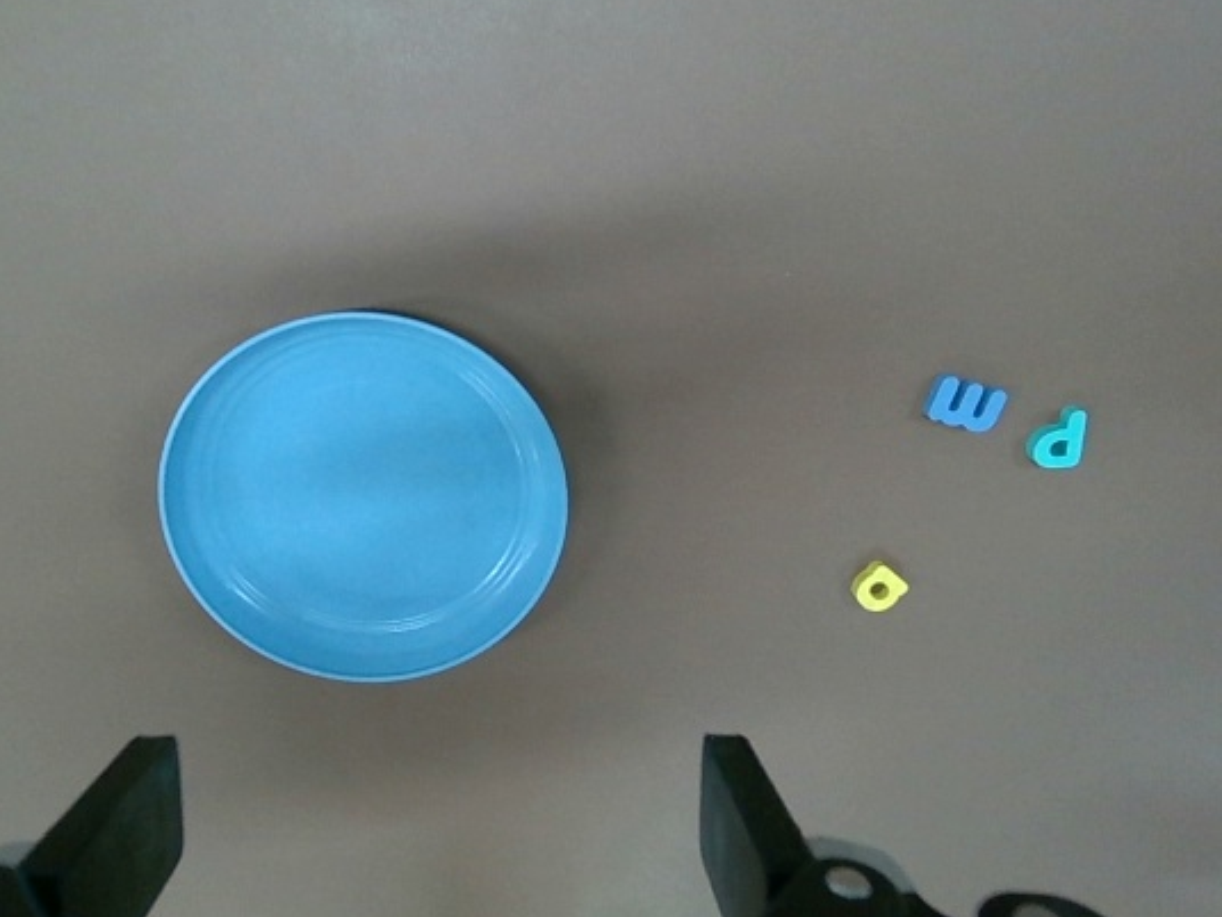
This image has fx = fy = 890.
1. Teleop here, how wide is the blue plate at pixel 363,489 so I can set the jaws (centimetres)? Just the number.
19.6
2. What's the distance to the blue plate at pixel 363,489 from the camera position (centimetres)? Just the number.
44.5
